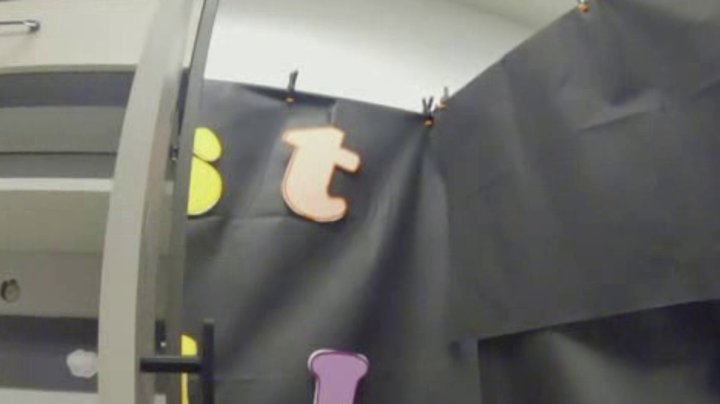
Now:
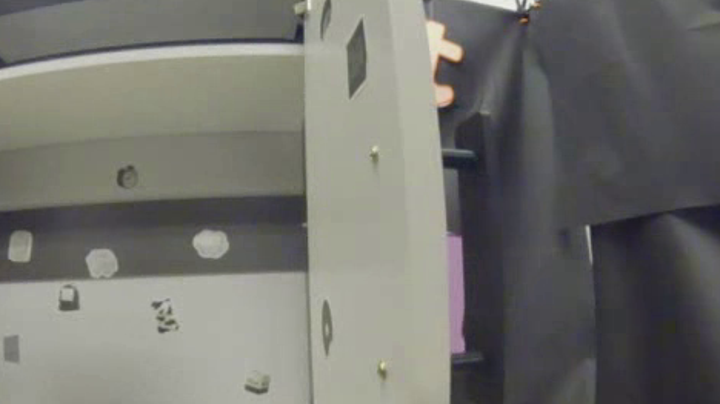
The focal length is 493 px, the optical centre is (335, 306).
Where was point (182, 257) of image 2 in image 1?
[56, 373]
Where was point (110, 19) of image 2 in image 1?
[4, 128]
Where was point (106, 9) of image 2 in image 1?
[0, 119]
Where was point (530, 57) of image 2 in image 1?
[429, 163]
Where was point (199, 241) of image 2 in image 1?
[72, 360]
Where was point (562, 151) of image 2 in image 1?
[452, 260]
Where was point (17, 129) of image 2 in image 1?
out of view
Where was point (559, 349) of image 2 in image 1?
out of view
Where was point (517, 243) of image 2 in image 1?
[402, 355]
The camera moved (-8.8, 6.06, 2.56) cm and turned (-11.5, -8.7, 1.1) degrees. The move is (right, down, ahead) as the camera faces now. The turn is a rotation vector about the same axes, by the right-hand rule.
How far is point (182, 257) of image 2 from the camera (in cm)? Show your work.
In image 1: (56, 373)
Lens distortion: too large to triangulate
Estimated depth ≈ 63.0 cm
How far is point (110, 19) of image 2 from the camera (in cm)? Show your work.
In image 1: (4, 128)
Lens distortion: too large to triangulate
Estimated depth ≈ 53.0 cm
